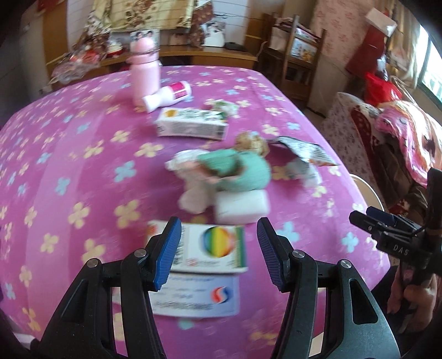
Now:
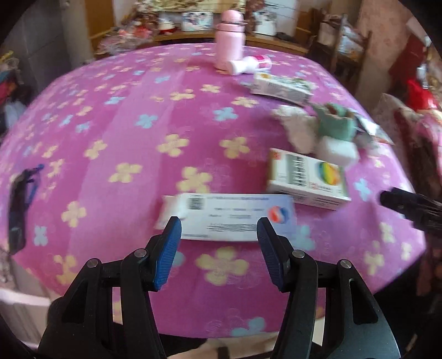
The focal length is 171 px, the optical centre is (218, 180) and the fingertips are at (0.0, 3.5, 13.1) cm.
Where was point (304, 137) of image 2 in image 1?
[197, 194]
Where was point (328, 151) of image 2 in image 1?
[218, 214]
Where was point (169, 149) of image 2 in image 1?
[75, 220]
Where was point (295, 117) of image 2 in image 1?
[189, 168]
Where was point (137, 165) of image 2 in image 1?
[56, 236]
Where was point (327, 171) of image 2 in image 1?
[216, 239]
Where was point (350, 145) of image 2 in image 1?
[257, 196]
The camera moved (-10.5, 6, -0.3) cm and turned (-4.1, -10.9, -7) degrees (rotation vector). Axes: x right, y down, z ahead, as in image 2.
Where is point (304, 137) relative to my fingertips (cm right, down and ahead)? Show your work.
Match in image 1: (197, 194)
Lens distortion: too large to triangulate
Depth by eye ≈ 20.4 cm
Right of the camera ≈ 11.5 cm
Down from the camera ≈ -5.8 cm
From the fingertips = (right, down, depth) - fingertips = (11.5, -5.8, 20.4) - (0.0, 3.5, 13.1) = (11.5, -9.3, 7.3) cm
Between the fingers? no
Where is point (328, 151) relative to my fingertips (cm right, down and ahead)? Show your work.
Match in image 1: (218, 214)
Lens distortion: too large to triangulate
Depth by eye ≈ 17.5 cm
Right of the camera ≈ 13.5 cm
Down from the camera ≈ -3.6 cm
From the fingertips = (right, down, depth) - fingertips = (13.5, -3.6, 17.5) - (0.0, 3.5, 13.1) = (13.5, -7.1, 4.4) cm
Between the fingers? no
